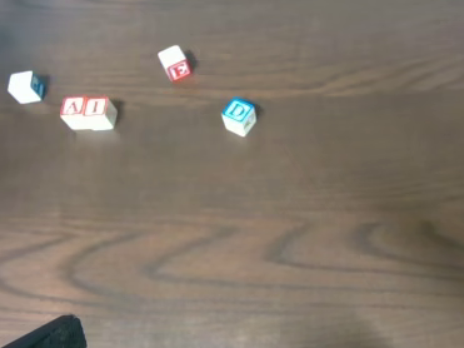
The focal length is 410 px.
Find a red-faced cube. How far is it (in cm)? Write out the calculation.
Position in the image: (175, 65)
Endpoints: (167, 48), (182, 77)
Size in pixels = sqrt((182 - 167)^2 + (77 - 48)^2) = 33 px
Actual size: about 4.1 cm
Distance = focal length * actual size / size in pixels = 410 * 4.1 / 33 = 50.9 cm
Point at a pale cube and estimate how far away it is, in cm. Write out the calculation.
Position in the image: (25, 85)
Endpoints: (26, 71), (26, 103)
Size in pixels = 103 - 71 = 32 px
Actual size: about 4.2 cm
Distance = focal length * actual size / size in pixels = 410 * 4.2 / 32 = 53.8 cm
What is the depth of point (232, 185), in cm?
48.5
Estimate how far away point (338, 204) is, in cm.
46.3
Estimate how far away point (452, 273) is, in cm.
42.1
